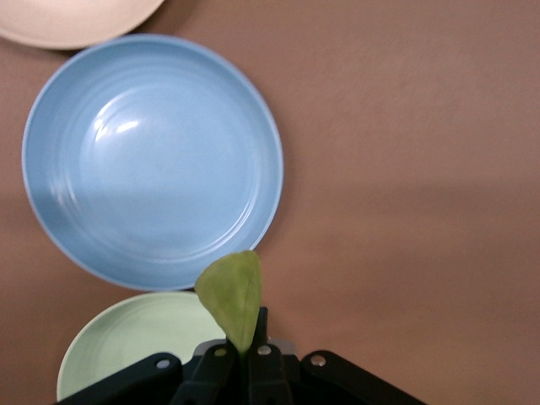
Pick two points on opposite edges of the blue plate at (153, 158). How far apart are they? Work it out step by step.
Actual size ≈ 19.5 cm
Edge pixels: (43, 227), (258, 92)
Apparent size = √((258 − 43)² + (227 − 92)²) = 254 px
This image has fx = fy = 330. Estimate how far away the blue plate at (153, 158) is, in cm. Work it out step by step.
Depth = focal length × actual size ÷ apparent size = 330 × 19.5 ÷ 254 = 25.3 cm
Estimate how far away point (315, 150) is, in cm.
28.1
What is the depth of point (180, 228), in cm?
28.0
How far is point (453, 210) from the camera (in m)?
0.30
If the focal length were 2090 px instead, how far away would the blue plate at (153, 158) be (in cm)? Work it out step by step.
Depth = focal length × actual size ÷ apparent size = 2090 × 19.5 ÷ 254 = 160.5 cm
